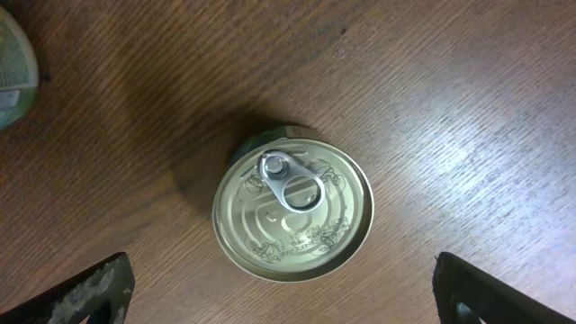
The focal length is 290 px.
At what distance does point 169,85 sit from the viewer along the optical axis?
0.147 meters

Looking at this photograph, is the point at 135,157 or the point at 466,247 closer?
the point at 135,157

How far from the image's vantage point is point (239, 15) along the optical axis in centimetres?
14.0

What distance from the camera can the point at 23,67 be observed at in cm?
12.8

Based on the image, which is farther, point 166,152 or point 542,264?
point 542,264

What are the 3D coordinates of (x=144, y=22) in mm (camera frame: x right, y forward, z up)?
(-67, 137, 66)

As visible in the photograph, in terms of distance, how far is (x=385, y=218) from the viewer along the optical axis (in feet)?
0.588

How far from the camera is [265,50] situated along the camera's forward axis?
5.72 inches

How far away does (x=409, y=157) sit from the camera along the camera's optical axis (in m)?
0.168

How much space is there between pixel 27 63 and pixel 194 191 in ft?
0.313

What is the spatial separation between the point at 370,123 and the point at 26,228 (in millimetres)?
204

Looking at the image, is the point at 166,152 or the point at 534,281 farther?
the point at 534,281

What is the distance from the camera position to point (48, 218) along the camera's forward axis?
0.165 m

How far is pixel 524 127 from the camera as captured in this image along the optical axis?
167mm

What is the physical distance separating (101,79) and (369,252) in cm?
18.1

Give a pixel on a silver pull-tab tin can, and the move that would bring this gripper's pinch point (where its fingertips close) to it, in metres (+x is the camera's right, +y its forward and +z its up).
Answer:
(292, 211), offset (0.004, 0.045, 0.011)

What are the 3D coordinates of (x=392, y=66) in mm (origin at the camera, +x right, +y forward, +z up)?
(56, 152, 49)

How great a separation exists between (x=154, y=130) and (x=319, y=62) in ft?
0.307
